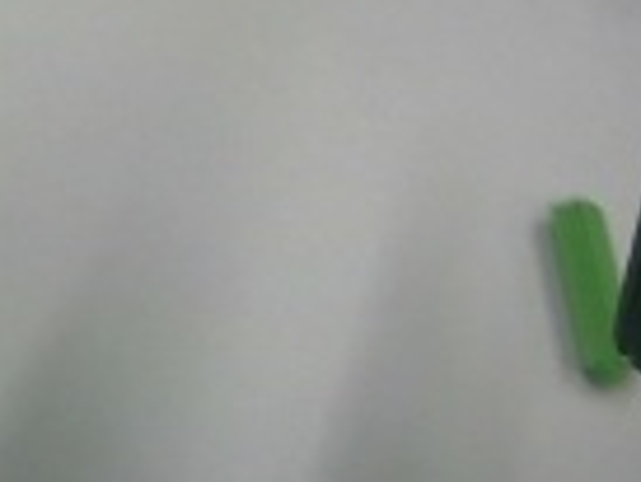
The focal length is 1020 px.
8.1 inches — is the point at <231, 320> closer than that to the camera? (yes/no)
Yes.
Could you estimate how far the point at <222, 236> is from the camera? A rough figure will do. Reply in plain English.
I'd estimate 6 inches.
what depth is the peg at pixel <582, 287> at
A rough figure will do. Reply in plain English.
The depth is 6 inches.
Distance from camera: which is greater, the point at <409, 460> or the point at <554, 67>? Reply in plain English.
Probably the point at <554, 67>.
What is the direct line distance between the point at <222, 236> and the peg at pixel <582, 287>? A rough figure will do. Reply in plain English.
Looks like 2 inches.
